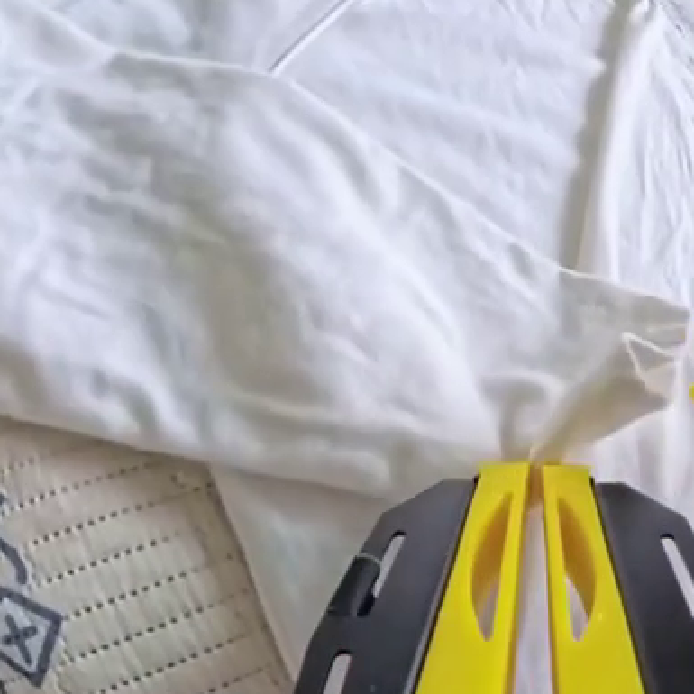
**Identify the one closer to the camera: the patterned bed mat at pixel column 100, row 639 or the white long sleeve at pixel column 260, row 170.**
the patterned bed mat

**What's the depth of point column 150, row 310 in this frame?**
approx. 18.4 centimetres

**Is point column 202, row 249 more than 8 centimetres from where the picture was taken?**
yes

